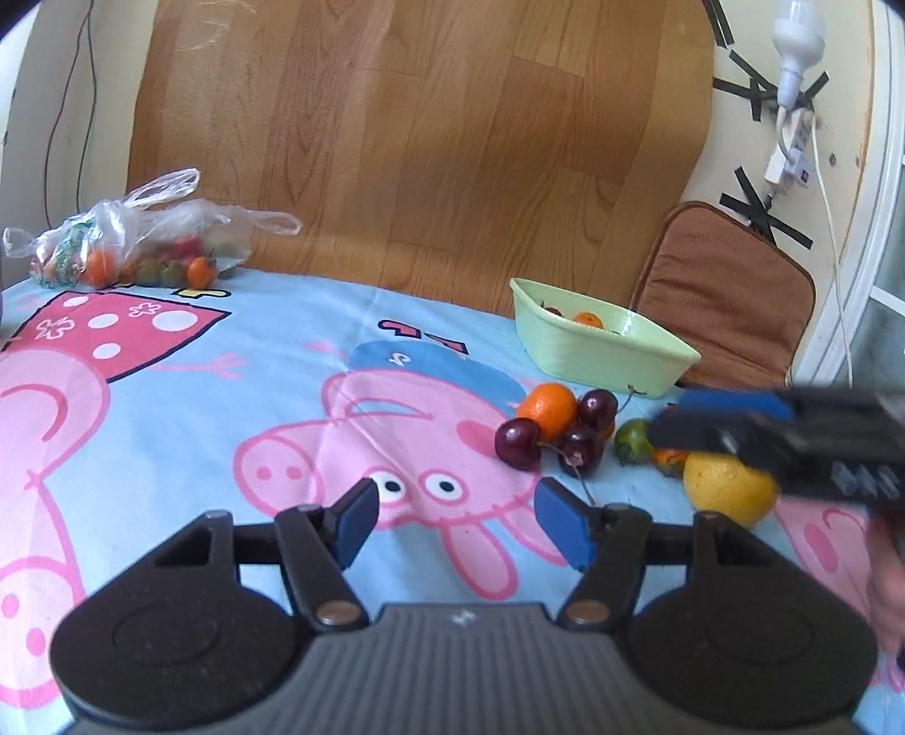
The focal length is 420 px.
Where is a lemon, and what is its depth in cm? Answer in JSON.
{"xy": [724, 487], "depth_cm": 20.3}
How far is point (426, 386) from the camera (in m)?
0.285
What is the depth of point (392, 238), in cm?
49.8
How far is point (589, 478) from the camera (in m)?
0.236
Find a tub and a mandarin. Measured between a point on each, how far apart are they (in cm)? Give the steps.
Tub: at (600, 351), depth ~ 33.4 cm
Mandarin: at (546, 410), depth ~ 23.8 cm
Gap in the image plane ~ 7.8 cm
Depth gap = 33.4 - 23.8 = 9.6 cm
Total distance = sqrt(gap in the image plane**2 + depth gap**2) = sqrt(7.8**2 + 9.6**2) = 12.4 cm
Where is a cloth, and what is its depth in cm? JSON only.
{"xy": [170, 351], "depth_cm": 23.7}
